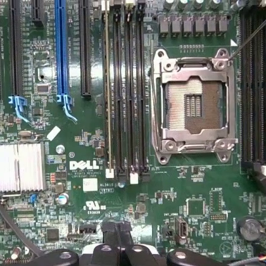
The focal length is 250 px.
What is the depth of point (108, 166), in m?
0.225
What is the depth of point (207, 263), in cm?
9.6
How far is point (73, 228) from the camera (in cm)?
22.8
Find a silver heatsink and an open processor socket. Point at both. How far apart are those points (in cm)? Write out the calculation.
Silver heatsink: pixel (18, 167), depth ≈ 21.8 cm
Open processor socket: pixel (193, 108), depth ≈ 22.3 cm
Offset in the image plane ≈ 16.4 cm
Depth offset = 22.3 - 21.8 = 0.5 cm
Distance = sqrt(offset in the image plane^2 + depth offset^2) = sqrt(16.4^2 + 0.5^2) = 16.4 cm
